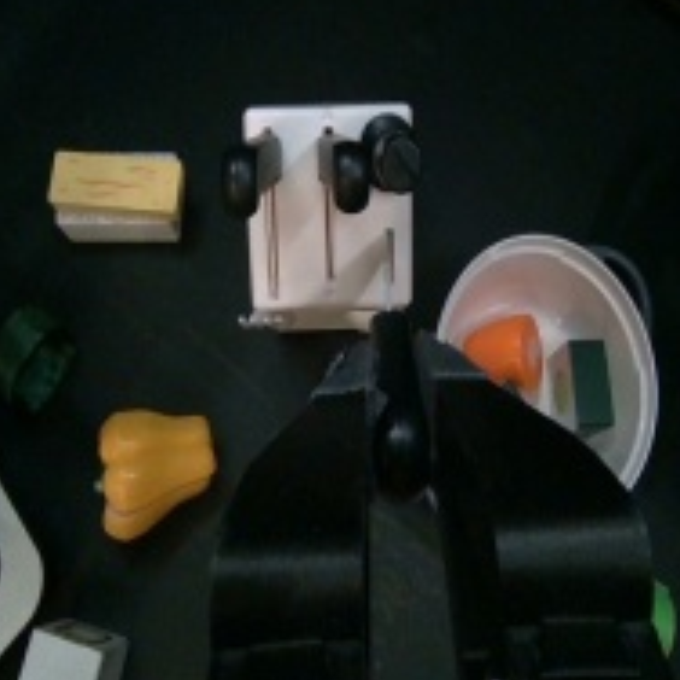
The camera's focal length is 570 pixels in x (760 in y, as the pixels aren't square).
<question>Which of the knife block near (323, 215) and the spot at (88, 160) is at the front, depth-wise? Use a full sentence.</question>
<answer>In the depth comparison of the knife block near (323, 215) and the spot at (88, 160), the closer one is the knife block near (323, 215).</answer>
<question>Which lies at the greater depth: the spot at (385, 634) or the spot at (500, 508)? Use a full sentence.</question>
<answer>Of the spot at (385, 634) and the spot at (500, 508), the one farther from the camera is the spot at (385, 634).</answer>
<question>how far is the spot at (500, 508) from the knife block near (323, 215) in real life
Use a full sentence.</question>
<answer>Measured point to point, the knife block near (323, 215) and the spot at (500, 508) are 16.9 cm apart.</answer>
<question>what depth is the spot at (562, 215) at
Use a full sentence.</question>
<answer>Relative to the camera, the spot at (562, 215) sits at a depth of 35.8 cm.</answer>
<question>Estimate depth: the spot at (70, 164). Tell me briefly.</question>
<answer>The spot at (70, 164) is at a depth of 32.0 cm.</answer>
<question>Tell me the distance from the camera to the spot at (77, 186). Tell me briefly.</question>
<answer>The depth of the spot at (77, 186) is 31.7 cm.</answer>
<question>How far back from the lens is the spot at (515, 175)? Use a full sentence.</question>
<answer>The distance from the camera to the spot at (515, 175) is 36.3 cm.</answer>
